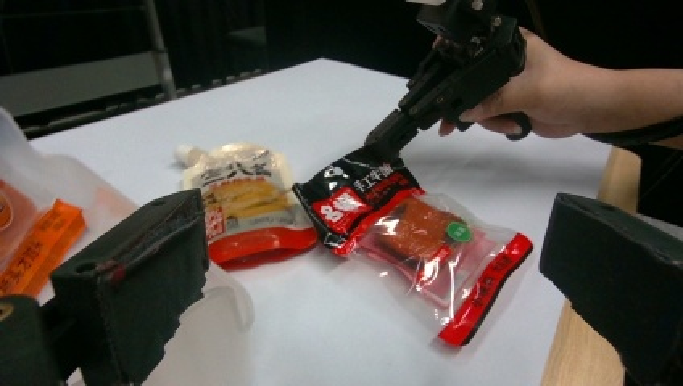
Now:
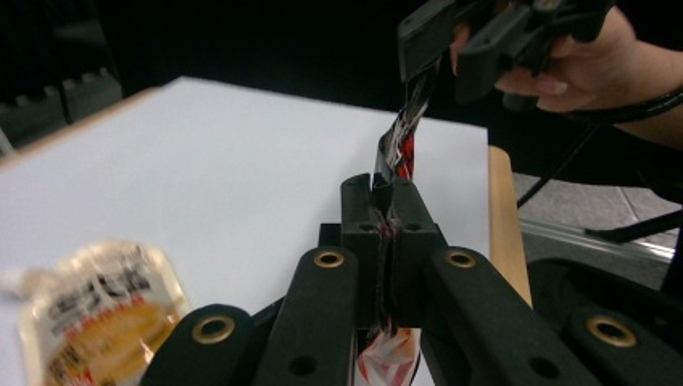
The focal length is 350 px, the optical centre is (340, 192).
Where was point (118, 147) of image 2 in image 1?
[264, 95]
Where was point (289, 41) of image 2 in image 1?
[420, 46]
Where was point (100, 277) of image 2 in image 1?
[238, 163]
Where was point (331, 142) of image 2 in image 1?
hidden
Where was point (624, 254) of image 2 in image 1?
out of view
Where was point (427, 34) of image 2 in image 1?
moved
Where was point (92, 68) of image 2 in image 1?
[249, 69]
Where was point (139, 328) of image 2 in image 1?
[259, 194]
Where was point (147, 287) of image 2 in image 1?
[269, 175]
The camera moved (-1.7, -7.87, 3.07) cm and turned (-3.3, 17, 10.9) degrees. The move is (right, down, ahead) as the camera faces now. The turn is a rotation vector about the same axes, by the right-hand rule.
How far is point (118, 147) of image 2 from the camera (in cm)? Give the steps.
Match in image 1: (264, 95)
Lens distortion: small
Without the rotation = (264, 95) rotated by (3.3, -17, -10.9) degrees = (119, 88)
Parallax in y = 88 - 147 = -59 px
Pixels from centre = 88 - 192 = -104 px
Depth = (focal length * move down - pixels from centre * move ahead) / parallax = (350 * (-7.87) - (-104) * 3.07) / (-59) = (-2754.5 - (-319.28)) / (-59) = -2435.22 / (-59) = 41.3 cm
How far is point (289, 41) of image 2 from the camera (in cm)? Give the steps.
Match in image 1: (420, 46)
Lens distortion: small
Without the rotation = (420, 46) rotated by (3.3, -17, -10.9) degrees = (285, 21)
Parallax in y = 21 - 41 = -20 px
Pixels from centre = 21 - 192 = -171 px
Depth = (focal length * move down - pixels from centre * move ahead) / parallax = (350 * (-7.87) - (-171) * 3.07) / (-20) = (-2754.5 - (-524.97)) / (-20) = -2229.53 / (-20) = 111.5 cm
